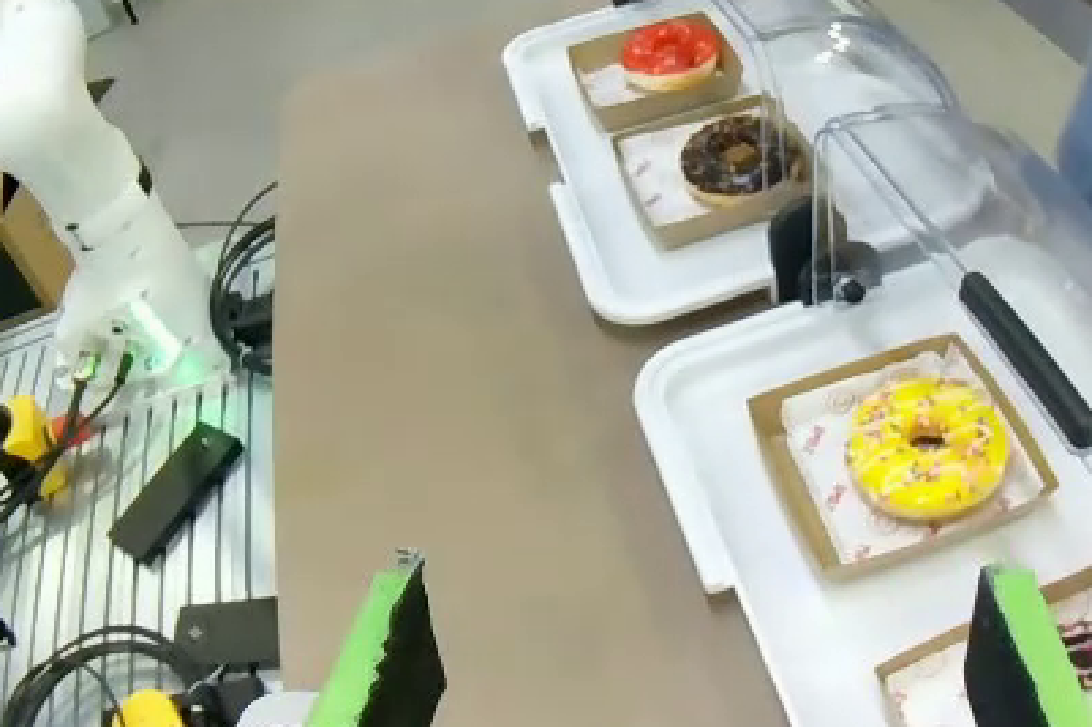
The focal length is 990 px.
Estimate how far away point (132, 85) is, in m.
3.17
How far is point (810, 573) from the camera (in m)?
0.53
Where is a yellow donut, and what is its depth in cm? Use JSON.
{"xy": [927, 450], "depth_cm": 55.7}
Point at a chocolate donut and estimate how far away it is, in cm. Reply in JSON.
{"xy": [739, 156], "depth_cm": 76.7}
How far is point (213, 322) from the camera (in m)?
0.96
